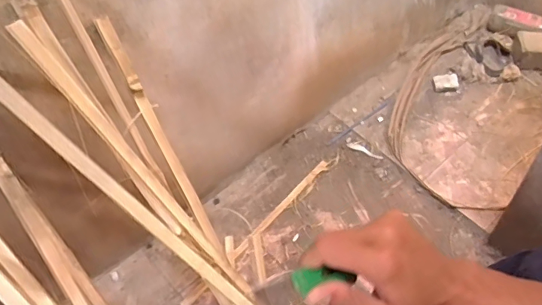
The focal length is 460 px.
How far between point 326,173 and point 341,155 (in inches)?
2.69

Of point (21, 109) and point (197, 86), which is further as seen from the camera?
point (197, 86)

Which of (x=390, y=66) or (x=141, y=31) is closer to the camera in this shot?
(x=141, y=31)

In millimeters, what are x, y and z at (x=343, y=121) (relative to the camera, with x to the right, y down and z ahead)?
(212, -89, 1304)

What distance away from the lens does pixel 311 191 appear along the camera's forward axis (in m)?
1.172

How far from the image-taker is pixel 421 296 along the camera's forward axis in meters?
0.357

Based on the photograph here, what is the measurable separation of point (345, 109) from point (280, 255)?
18.88 inches

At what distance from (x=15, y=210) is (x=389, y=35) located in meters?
0.992

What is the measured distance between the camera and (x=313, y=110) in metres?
1.290

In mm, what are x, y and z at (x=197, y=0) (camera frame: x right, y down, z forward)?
(-120, -266, 844)

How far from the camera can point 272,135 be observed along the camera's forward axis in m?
1.220

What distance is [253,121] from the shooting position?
3.730 feet

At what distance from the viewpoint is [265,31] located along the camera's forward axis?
0.989 meters

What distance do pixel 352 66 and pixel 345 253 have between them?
1001 mm

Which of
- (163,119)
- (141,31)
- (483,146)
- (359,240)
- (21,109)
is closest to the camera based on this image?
(359,240)

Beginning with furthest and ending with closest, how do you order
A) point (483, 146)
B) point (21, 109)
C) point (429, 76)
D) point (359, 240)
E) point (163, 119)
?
point (429, 76) → point (483, 146) → point (163, 119) → point (21, 109) → point (359, 240)

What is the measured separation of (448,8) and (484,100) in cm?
37.1

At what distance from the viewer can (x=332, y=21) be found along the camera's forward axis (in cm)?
111.5

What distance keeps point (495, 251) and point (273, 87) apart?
644 millimetres

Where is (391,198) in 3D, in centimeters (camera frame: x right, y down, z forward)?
(31.2, 11.8, 115.1)

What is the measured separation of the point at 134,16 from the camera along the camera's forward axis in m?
0.794

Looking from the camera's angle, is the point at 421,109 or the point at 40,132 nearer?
the point at 40,132

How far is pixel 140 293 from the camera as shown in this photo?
1.094 m
